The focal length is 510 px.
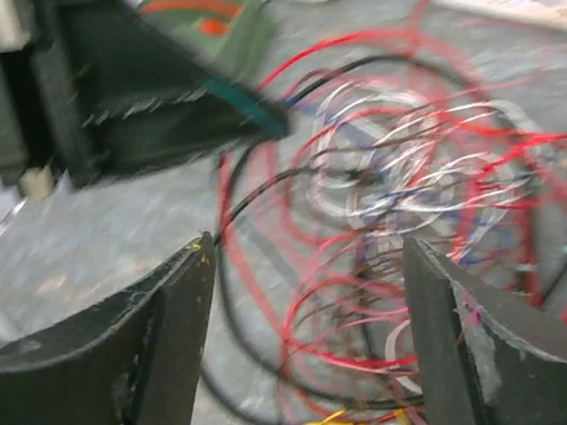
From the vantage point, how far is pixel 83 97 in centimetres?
17.1

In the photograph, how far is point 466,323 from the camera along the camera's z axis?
0.286 ft

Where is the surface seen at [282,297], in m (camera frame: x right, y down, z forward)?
(0.000, 0.070, 0.425)

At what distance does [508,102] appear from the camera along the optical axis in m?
0.41

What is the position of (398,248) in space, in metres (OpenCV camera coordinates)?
(0.090, 0.028, 0.392)

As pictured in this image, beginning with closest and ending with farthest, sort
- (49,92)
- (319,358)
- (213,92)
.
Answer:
1. (49,92)
2. (213,92)
3. (319,358)

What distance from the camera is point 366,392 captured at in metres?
0.36

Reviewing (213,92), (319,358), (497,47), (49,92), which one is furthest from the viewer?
(497,47)

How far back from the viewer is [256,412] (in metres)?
0.39

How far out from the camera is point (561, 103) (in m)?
0.39

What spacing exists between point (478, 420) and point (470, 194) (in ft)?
1.08

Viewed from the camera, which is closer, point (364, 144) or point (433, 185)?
point (433, 185)

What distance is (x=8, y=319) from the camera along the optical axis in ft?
1.83

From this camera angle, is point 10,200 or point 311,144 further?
point 10,200

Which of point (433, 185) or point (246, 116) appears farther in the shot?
point (433, 185)

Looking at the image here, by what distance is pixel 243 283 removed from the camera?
449mm

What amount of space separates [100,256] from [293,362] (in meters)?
0.26

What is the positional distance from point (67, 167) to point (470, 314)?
0.451ft

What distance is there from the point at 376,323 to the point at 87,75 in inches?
10.86

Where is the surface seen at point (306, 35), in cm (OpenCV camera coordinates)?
(2.7, -20.4, 57.1)

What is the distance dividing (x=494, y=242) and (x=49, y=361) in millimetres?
347

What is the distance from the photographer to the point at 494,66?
43.9 centimetres

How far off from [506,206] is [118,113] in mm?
297
